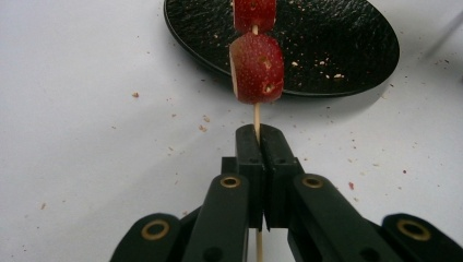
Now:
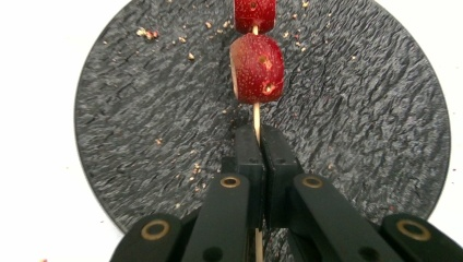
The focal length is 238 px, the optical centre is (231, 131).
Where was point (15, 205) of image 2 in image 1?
[114, 67]
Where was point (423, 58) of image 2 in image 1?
[378, 13]
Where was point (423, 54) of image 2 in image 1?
[378, 11]
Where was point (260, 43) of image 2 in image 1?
moved
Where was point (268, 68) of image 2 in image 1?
moved
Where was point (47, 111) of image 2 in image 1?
[132, 26]
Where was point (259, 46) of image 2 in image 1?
moved
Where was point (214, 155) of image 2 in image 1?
hidden
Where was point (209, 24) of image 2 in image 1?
out of view
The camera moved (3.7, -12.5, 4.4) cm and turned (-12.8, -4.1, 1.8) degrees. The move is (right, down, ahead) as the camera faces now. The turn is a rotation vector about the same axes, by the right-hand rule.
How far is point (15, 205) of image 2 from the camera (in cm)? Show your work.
Match in image 1: (114, 67)
Lens distortion: small
Corrected for the turn = (114, 67) rotated by (12.8, 4.1, -1.8) degrees = (122, 12)
Shift in y = 12 − 205 = -193 px
Pixels from centre = 12 − 131 = -119 px
Depth = (focal length × move down − pixels from centre × move ahead) ÷ shift = (238 × (-12.5) − (-119) × 4.4) ÷ (-193) = (-2975 − (-523.6)) ÷ (-193) = -2451.4 ÷ (-193) = 12.7 cm
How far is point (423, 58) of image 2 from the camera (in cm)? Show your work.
Match in image 1: (378, 13)
Lens distortion: small
Corrected for the turn = (378, 13) rotated by (12.8, 4.1, -1.8) degrees = (424, -79)
Shift in y = -79 − 58 = -137 px
Pixels from centre = -79 − 131 = -210 px
Depth = (focal length × move down − pixels from centre × move ahead) ÷ shift = (238 × (-12.5) − (-210) × 4.4) ÷ (-137) = (-2975 − (-924)) ÷ (-137) = -2051 ÷ (-137) = 15.0 cm
